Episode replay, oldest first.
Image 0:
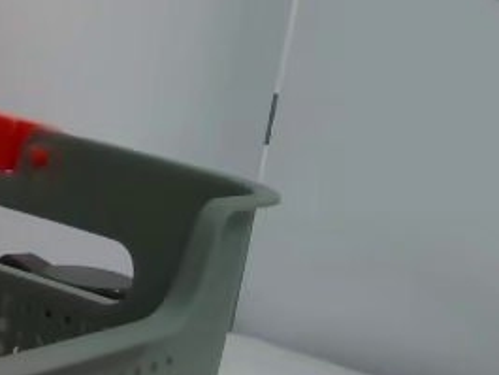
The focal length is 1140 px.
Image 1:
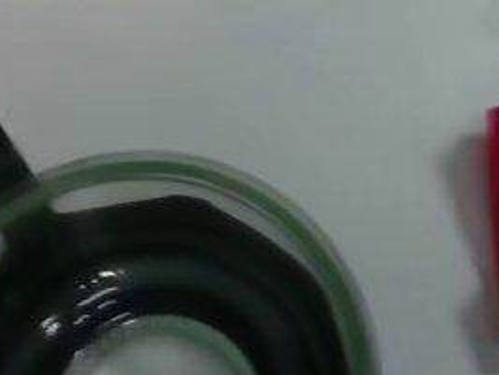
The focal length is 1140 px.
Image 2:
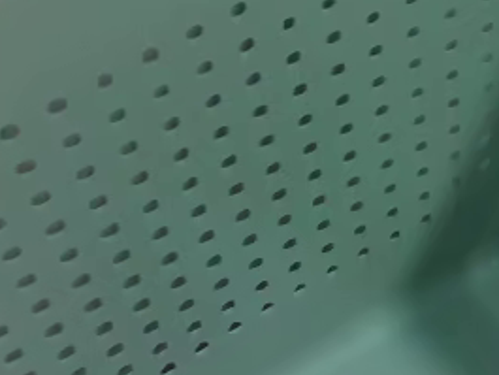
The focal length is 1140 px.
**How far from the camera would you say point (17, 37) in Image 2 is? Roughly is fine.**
0.21 m

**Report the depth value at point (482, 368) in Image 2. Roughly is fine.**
0.32 m

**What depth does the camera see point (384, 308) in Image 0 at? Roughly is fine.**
0.94 m

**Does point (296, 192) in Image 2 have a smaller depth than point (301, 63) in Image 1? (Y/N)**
N

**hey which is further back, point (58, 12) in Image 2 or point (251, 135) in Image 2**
point (251, 135) in Image 2

